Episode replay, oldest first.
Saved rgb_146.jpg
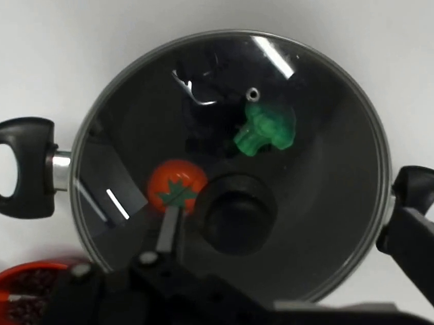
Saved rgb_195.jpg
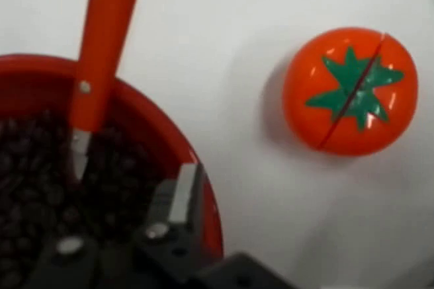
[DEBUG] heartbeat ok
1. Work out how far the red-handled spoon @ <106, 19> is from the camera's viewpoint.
Along the camera's viewing axis, the red-handled spoon @ <106, 19> is 17.3 centimeters out.
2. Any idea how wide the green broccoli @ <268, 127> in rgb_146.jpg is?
From the image, the width of the green broccoli @ <268, 127> in rgb_146.jpg is estimated at 5.1 centimeters.
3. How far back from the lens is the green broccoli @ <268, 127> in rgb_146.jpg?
Measured from the camera, the green broccoli @ <268, 127> in rgb_146.jpg is 33.8 centimeters away.
